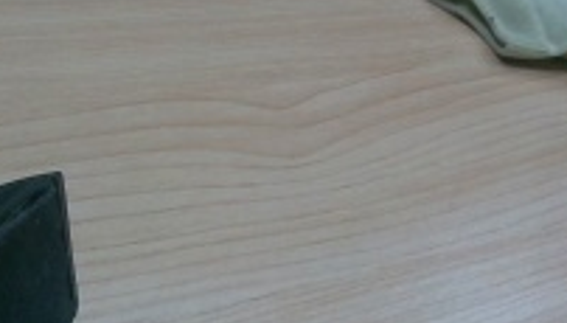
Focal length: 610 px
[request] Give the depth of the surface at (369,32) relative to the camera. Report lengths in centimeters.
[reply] 25.7 centimeters
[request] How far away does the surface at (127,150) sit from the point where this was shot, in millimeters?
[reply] 191 millimeters
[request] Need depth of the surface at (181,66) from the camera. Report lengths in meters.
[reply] 0.228 meters
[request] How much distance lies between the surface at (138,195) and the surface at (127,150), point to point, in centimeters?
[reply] 2.1 centimeters
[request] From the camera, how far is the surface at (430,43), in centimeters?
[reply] 25.4 centimeters
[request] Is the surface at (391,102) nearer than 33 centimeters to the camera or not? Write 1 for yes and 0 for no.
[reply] 1
